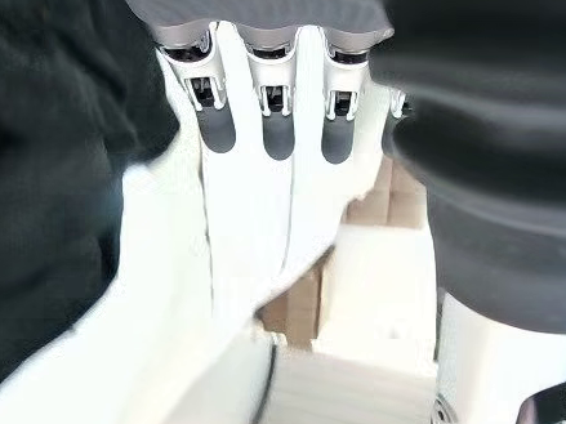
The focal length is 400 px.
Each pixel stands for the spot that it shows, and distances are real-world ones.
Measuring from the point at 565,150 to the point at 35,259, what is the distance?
25.9 centimetres

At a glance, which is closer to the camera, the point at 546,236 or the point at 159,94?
the point at 546,236

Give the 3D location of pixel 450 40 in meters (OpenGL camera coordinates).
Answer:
(0.020, 0.020, -0.049)

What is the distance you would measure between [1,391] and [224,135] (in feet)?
0.884

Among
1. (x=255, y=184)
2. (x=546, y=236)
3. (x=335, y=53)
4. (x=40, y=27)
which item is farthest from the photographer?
(x=255, y=184)

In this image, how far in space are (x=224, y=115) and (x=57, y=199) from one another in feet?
0.399

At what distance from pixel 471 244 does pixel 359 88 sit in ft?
0.342

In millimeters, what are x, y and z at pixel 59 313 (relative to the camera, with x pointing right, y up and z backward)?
(-154, -71, -282)

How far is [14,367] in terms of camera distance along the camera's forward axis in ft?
0.846

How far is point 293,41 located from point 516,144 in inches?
3.87

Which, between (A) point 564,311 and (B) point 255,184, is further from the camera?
(B) point 255,184

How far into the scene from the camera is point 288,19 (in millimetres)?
83

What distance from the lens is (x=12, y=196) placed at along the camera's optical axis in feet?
0.670

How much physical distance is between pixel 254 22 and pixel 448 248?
0.059m

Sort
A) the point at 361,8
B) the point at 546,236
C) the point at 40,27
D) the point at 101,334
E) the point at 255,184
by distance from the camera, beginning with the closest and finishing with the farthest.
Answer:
the point at 546,236 < the point at 361,8 < the point at 40,27 < the point at 101,334 < the point at 255,184

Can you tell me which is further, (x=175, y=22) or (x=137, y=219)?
(x=137, y=219)

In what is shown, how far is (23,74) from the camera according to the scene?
0.199 meters

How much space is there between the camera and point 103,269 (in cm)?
31.1

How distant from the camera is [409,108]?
0.064 meters

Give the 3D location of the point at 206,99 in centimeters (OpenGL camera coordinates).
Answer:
(-2.7, 4.0, -14.7)

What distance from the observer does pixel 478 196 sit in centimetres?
5.1

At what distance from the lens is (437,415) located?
6.8cm

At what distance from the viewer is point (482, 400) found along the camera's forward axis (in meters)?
0.059
